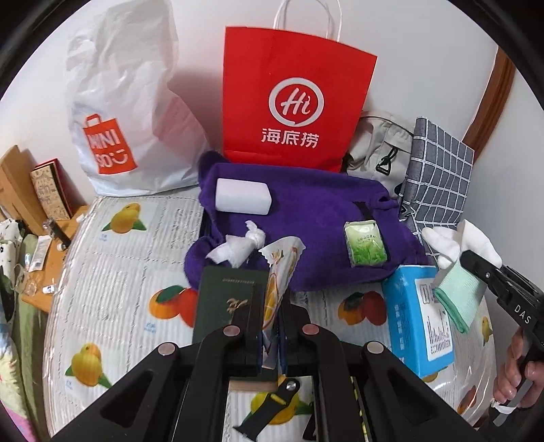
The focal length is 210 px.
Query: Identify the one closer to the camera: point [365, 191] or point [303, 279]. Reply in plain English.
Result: Should be point [303, 279].
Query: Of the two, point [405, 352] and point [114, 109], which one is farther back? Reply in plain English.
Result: Point [405, 352] is farther.
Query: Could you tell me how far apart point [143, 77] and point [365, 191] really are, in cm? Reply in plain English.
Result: Best guess: 42.1 cm.
